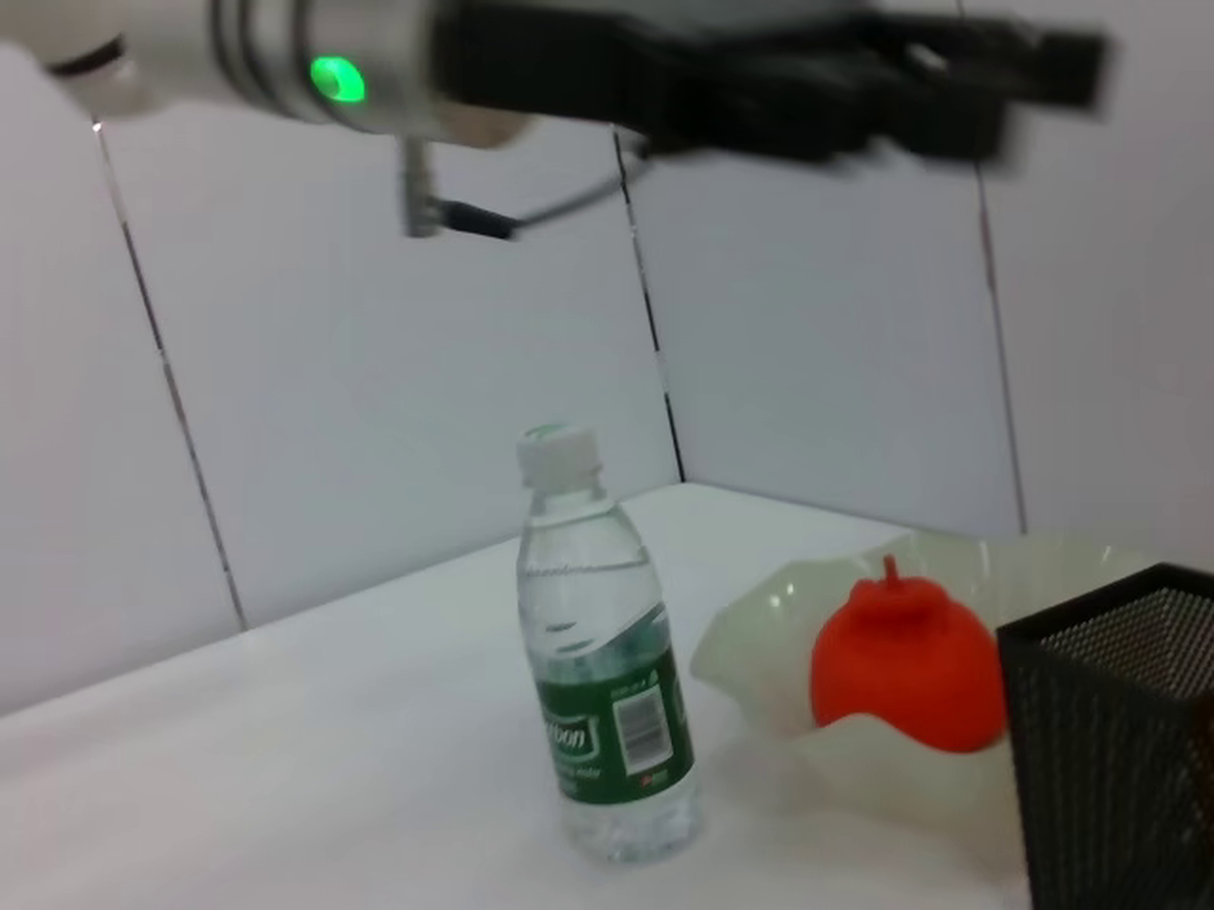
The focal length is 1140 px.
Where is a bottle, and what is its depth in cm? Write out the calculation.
Position in the image: (592, 611)
Edges: (555, 424), (642, 859)
Span in pixels = √((642 − 555)² + (859 − 424)²) = 444 px
Physical span ≈ 18.0 cm
Distance from the camera = focal length × physical span / span in pixels = 1140 × 18.0 / 444 = 46.2 cm
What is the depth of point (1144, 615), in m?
0.38
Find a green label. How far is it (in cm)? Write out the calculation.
Position in the image: (617, 730)
Edges: (550, 747), (683, 717)
Span in pixels = √((683 − 550)² + (747 − 717)²) = 136 px
Physical span ≈ 5.5 cm
Distance from the camera = focal length × physical span / span in pixels = 1140 × 5.5 / 136 = 46.1 cm
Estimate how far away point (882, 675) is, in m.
0.49
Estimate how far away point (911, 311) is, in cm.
73.5
